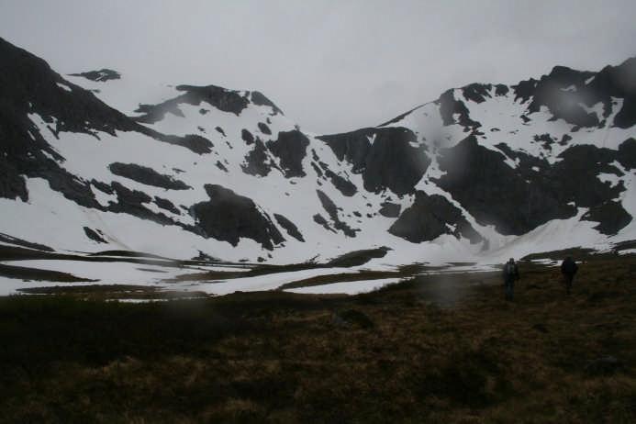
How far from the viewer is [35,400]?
9898 millimetres

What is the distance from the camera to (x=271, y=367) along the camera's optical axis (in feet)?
45.3

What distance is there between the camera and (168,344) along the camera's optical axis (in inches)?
595

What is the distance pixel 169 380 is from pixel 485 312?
16979mm

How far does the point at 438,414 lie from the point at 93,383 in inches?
338

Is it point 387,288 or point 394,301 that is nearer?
point 394,301

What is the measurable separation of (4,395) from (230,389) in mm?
5049

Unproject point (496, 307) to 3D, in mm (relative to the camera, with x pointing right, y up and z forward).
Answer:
(9713, -5205, 24516)

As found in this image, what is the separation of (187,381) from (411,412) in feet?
19.4

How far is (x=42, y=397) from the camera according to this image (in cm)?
1008

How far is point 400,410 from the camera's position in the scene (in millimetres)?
11242

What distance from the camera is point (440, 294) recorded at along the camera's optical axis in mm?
31797

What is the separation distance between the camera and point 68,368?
11.9 metres

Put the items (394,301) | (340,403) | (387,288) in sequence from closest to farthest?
1. (340,403)
2. (394,301)
3. (387,288)

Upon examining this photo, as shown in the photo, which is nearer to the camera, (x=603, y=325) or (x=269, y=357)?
(x=269, y=357)

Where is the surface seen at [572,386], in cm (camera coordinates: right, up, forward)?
(700, -481, 1243)

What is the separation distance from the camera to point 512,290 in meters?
27.3

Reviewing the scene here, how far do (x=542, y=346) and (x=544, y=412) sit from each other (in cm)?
556

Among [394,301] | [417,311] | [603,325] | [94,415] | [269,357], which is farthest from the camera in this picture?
[394,301]

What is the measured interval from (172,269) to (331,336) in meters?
56.5

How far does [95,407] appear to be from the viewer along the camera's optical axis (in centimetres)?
1012

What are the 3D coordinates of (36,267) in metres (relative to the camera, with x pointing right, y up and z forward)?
(-31.99, -6.30, 51.28)

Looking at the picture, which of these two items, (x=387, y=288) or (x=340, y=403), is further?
(x=387, y=288)
